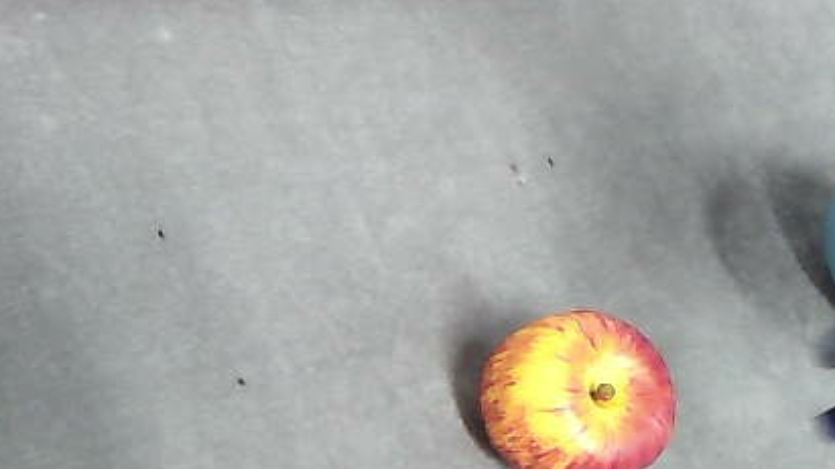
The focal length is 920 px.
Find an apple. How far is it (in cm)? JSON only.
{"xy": [577, 390], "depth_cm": 35.9}
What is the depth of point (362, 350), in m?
0.402
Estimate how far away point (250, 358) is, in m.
0.382
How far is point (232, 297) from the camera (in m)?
0.390
